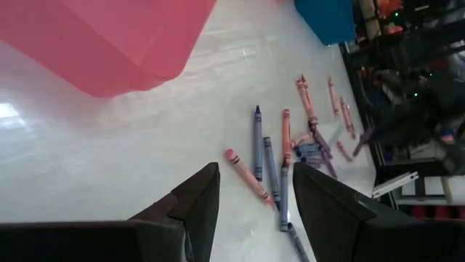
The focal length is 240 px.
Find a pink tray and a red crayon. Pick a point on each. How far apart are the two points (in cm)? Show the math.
Pink tray: at (146, 33), depth ≈ 19.3 cm
Red crayon: at (231, 156), depth ≈ 24.0 cm
Gap across the image ≈ 12.7 cm
Depth gap = 24.0 - 19.3 = 4.7 cm
Total distance = √(gap across the image² + depth gap²) = √(12.7² + 4.7²) = 13.5 cm
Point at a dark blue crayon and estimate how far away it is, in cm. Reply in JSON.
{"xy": [293, 233], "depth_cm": 30.8}
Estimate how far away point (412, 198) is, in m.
3.474
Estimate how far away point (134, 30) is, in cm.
18.5
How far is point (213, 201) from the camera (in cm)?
8.8
